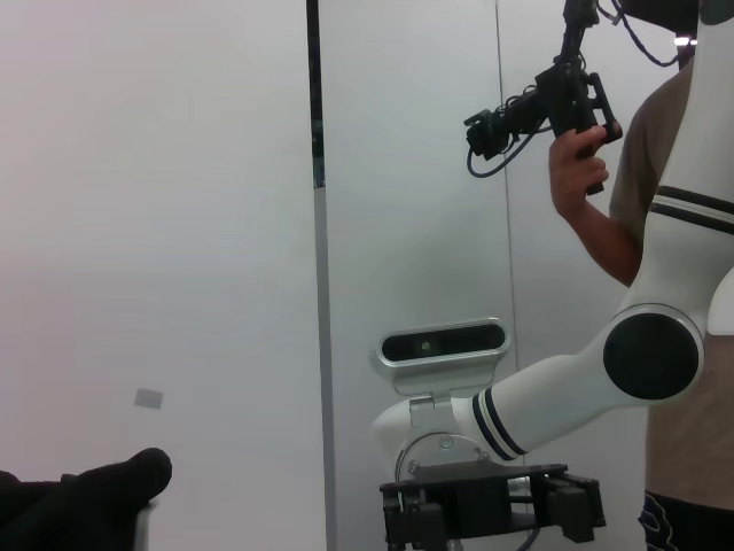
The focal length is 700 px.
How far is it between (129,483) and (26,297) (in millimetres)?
403

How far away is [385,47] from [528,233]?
1.699 ft

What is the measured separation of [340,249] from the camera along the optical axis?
1499 millimetres

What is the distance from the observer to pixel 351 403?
1.459 metres

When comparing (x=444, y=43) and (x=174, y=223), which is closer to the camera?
(x=174, y=223)

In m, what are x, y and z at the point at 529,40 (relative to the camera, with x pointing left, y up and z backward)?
(-0.383, 0.538, -1.589)

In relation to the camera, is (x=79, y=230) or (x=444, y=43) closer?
(x=79, y=230)

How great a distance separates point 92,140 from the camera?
33.16 inches

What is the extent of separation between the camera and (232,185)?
0.863 metres

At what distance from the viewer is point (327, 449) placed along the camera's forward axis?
1.452 metres

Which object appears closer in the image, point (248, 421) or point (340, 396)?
point (248, 421)

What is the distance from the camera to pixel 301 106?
885mm

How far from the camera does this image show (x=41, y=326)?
0.812m

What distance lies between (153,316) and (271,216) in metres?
0.186

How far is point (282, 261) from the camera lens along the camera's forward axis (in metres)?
0.865

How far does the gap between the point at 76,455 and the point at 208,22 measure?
1.781 feet

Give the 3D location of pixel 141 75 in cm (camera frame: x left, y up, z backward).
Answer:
(26.6, 24.9, -85.9)

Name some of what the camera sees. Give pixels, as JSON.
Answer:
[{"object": "person", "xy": [642, 171]}]
